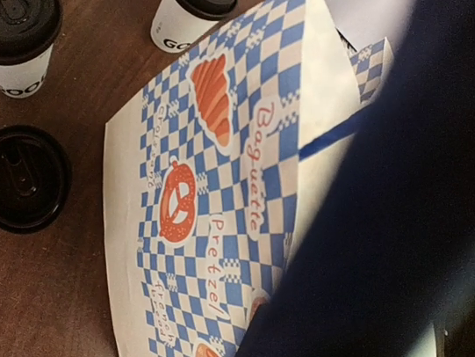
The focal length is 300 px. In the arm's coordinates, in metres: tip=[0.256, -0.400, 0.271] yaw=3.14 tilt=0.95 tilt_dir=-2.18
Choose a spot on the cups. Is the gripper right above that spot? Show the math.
Cups: at (194, 5)
Spot straight below the gripper: (129, 267)
Gap right in the picture ~ 0.000 m
Gap up in the picture ~ 0.270 m
Picture right, in the arm's axes = (cos(yaw), sin(yaw)) = (cos(3.14), sin(3.14)) = (-1.000, 0.002)
Picture up, in the arm's axes = (-sin(yaw), cos(yaw)) = (-0.002, -1.000)
Move = gap right * picture right + gap up * picture up = 0.000 * (-1.000, 0.002) + 0.270 * (-0.002, -1.000) = (-0.001, -0.270) m
Goal = tip + move = (0.256, -0.400) + (-0.001, -0.270) = (0.255, -0.670) m
Distance to move = sqrt((-0.001)**2 + (-0.270)**2) = 0.270 m
Lined up (within 0.02 m)? 0.270 >= 0.02, so no
